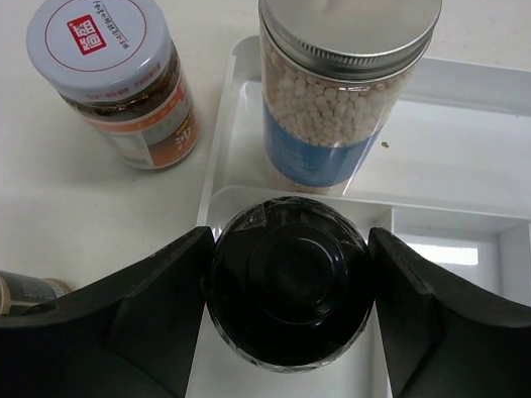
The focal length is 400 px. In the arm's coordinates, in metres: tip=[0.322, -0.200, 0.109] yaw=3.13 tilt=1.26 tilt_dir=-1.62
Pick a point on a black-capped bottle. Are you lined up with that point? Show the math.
Black-capped bottle: at (290, 299)
Where the gripper would land if it went straight down: (289, 237)
Offset right in the picture: about -0.002 m
Offset up in the picture: about -0.026 m
Picture right, in the arm's axes = (cos(yaw), sin(yaw)) = (cos(3.13), sin(3.13)) = (-1.000, 0.012)
Picture up, in the arm's axes = (-sin(yaw), cos(yaw)) = (-0.012, -1.000)
Move = offset right * picture right + offset up * picture up = -0.002 * (-1.000, 0.012) + (-0.026) * (-0.012, -1.000) = (0.002, 0.026) m
Target = tip + move = (0.322, -0.200) + (0.002, 0.026) = (0.324, -0.174) m
Distance to move = sqrt(0.002^2 + 0.026^2) = 0.026 m
Lined up (within 0.02 m)? 0.026 >= 0.02, so no
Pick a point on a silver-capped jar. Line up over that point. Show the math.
Silver-capped jar: at (345, 57)
Where the gripper would land if it went straight down: (289, 237)
Offset right in the picture: about 0.013 m
Offset up in the picture: about 0.040 m
Picture right, in the arm's axes = (cos(yaw), sin(yaw)) = (cos(3.13), sin(3.13)) = (-1.000, 0.012)
Picture up, in the arm's axes = (-sin(yaw), cos(yaw)) = (-0.012, -1.000)
Move = offset right * picture right + offset up * picture up = 0.013 * (-1.000, 0.012) + 0.040 * (-0.012, -1.000) = (-0.013, -0.040) m
Target = tip + move = (0.322, -0.200) + (-0.013, -0.040) = (0.309, -0.240) m
Distance to move = sqrt((-0.013)^2 + (-0.040)^2) = 0.042 m
Lined up to begin with (within 0.02 m)? 0.042 >= 0.02, so no
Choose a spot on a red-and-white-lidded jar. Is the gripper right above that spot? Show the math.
Red-and-white-lidded jar: at (113, 72)
Where the gripper would land if it went straight down: (289, 237)
Offset right in the picture: about -0.078 m
Offset up in the picture: about 0.073 m
Picture right, in the arm's axes = (cos(yaw), sin(yaw)) = (cos(3.13), sin(3.13)) = (-1.000, 0.012)
Picture up, in the arm's axes = (-sin(yaw), cos(yaw)) = (-0.012, -1.000)
Move = offset right * picture right + offset up * picture up = -0.078 * (-1.000, 0.012) + 0.073 * (-0.012, -1.000) = (0.077, -0.074) m
Target = tip + move = (0.322, -0.200) + (0.077, -0.074) = (0.399, -0.274) m
Distance to move = sqrt(0.077^2 + (-0.074)^2) = 0.107 m
Lined up (within 0.02 m)? 0.107 >= 0.02, so no
